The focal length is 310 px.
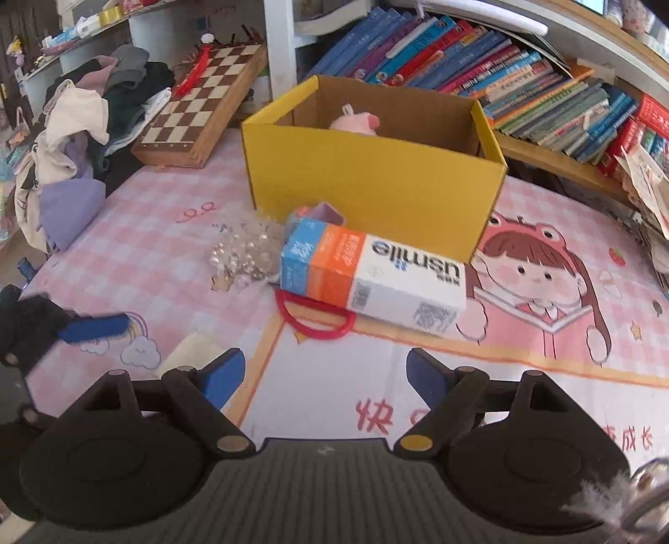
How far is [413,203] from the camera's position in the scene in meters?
0.267

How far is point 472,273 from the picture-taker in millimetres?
295

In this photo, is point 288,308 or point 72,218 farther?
point 72,218

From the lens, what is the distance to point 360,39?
1.395 ft

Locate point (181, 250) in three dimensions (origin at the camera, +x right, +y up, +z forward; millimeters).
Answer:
(-157, 32, 322)

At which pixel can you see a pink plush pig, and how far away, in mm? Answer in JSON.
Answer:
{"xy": [356, 121], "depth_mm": 359}

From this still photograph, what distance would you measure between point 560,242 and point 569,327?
147 mm

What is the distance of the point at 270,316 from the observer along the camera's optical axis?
0.868ft

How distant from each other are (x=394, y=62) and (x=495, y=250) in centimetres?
37.1

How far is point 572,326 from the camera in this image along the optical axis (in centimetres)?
24.6

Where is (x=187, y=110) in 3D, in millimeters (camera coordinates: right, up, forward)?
(-222, 276, 424)

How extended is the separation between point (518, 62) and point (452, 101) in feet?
0.611

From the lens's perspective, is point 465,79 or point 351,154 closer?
point 351,154

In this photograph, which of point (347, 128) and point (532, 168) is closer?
point (347, 128)

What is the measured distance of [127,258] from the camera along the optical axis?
12.43 inches

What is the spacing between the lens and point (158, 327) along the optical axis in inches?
10.10

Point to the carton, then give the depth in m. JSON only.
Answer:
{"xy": [372, 280], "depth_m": 0.225}

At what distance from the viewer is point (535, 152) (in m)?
0.421

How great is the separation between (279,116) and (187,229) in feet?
0.555
